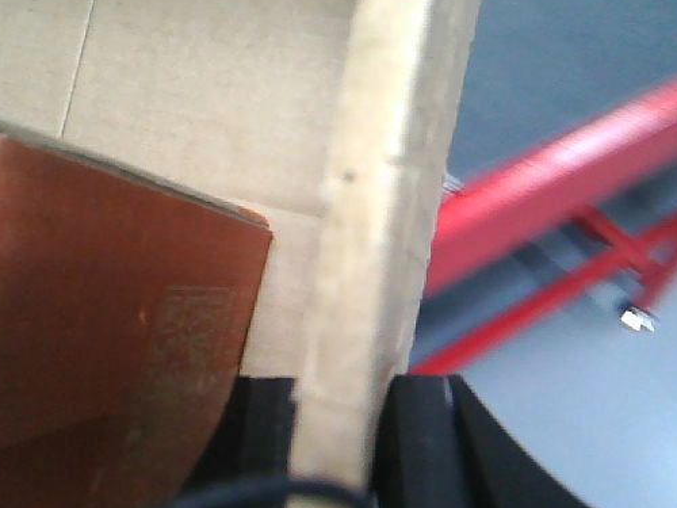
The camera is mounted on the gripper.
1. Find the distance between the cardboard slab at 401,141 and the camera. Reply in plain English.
10cm.
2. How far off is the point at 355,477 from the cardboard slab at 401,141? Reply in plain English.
I get 5cm.
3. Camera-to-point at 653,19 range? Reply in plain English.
71cm, roughly.
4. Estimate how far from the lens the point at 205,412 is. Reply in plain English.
I'd estimate 20cm.
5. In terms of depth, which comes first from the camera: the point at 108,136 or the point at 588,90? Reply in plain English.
The point at 108,136, it seems.
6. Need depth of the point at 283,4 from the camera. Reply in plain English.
It's 28cm away.
